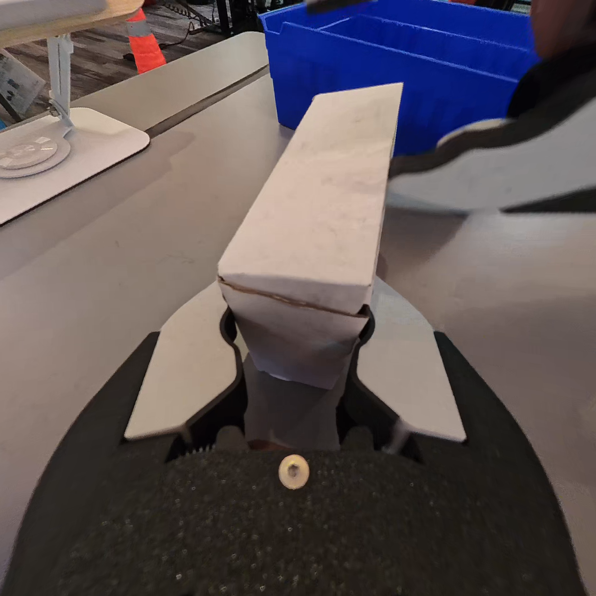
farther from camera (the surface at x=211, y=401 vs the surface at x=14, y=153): The surface at x=14, y=153.
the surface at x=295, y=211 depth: 3.7 inches.
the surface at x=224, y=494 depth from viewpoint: 1.8 inches.
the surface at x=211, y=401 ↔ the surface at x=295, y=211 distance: 2.8 inches.
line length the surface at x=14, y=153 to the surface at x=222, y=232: 10.5 inches.
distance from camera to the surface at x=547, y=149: 2.9 inches.
